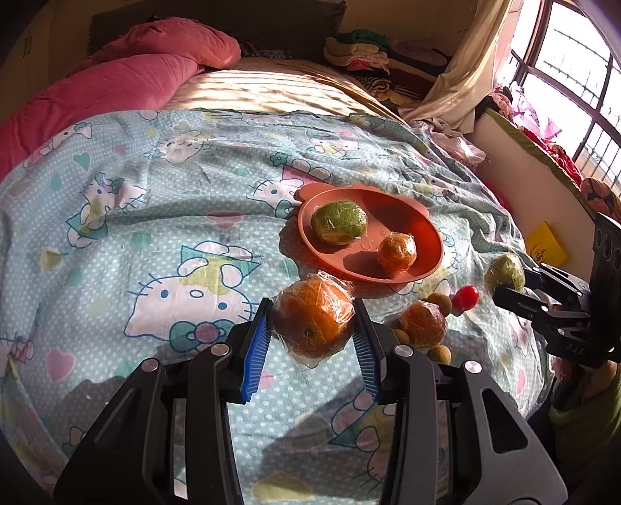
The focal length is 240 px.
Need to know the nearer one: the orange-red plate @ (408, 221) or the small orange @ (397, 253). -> Should be the small orange.
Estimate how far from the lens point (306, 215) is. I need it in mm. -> It's roughly 245 mm from the lens.
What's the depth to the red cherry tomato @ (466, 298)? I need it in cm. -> Its depth is about 21.5 cm.
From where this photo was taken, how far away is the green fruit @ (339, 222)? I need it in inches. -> I'd say 8.7 in.
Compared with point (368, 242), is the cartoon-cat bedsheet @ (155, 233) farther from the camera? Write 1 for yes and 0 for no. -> 0
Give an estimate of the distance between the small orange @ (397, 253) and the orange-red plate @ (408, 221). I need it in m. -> The distance is about 0.083 m.
